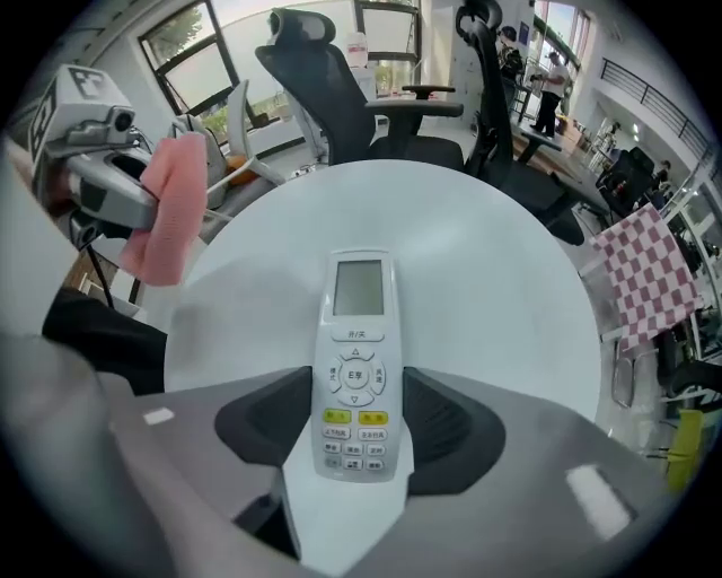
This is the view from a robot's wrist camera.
How far is the spot at (431, 204) from me, looking through this camera?
Approximately 0.177 metres.
How far is the spot at (408, 250) from me, looking through this camera?
Approximately 0.155 metres.
How far is the spot at (417, 288) from me, looking through this camera?
Approximately 0.139 metres.
How far is the spot at (252, 351) from me, looking through this camera?
Approximately 0.129 metres.
How far is the spot at (452, 334) from me, looking through this camera?
Approximately 0.119 metres.
How far is the spot at (438, 391) from me, looking through this camera?
Approximately 0.060 metres.
Taking 0.1 metres as the threshold, is the spot at (481, 203) beyond it from the camera?
Yep.
How far apart, point to point, are the spot at (431, 204) and the spot at (452, 334)?
Approximately 0.144 metres.
